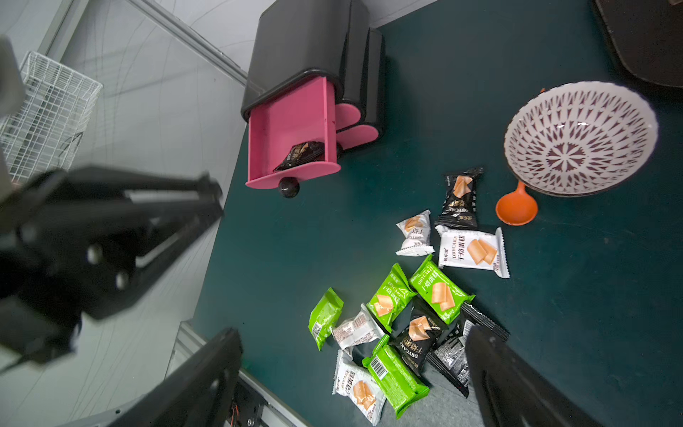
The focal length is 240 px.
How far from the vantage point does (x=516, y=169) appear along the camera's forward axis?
0.888 feet

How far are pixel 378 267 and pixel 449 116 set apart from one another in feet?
0.823

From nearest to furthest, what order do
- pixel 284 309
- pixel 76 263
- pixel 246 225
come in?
pixel 76 263 < pixel 284 309 < pixel 246 225

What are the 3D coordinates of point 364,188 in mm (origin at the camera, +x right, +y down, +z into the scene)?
(33, -34, 439)

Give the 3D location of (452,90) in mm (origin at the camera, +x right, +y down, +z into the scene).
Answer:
(174, -181, 393)

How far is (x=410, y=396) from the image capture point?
0.990 feet

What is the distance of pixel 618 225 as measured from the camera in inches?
9.69

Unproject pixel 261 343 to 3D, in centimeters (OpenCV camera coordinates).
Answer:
(-17.0, 25.2, 47.9)

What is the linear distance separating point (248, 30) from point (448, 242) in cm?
66.9

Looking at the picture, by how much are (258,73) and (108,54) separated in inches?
16.60

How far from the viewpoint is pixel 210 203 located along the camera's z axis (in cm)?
16.8

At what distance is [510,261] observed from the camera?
290mm

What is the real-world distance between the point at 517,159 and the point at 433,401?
0.293m

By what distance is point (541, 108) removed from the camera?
0.271 meters

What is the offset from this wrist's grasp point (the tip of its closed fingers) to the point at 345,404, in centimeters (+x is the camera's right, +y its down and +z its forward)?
(-0.3, 21.6, 25.5)

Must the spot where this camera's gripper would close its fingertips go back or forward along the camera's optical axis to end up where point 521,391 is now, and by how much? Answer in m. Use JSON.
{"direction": "back", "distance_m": 0.035}

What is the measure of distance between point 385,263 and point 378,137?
21.8cm

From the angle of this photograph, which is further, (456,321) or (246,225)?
(246,225)

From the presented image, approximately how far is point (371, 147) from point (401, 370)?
0.342 meters

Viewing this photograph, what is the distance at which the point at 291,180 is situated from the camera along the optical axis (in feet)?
1.298

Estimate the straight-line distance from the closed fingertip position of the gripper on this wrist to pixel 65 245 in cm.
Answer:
14.6

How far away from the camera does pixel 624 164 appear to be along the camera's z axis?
23.1cm

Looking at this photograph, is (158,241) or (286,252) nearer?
(158,241)

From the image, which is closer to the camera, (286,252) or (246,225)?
(286,252)

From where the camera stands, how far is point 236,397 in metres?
0.470

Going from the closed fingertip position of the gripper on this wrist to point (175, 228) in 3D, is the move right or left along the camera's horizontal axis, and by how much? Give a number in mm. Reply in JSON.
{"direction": "left", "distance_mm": 113}

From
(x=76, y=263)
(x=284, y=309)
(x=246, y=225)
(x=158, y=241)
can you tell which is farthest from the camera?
(x=246, y=225)
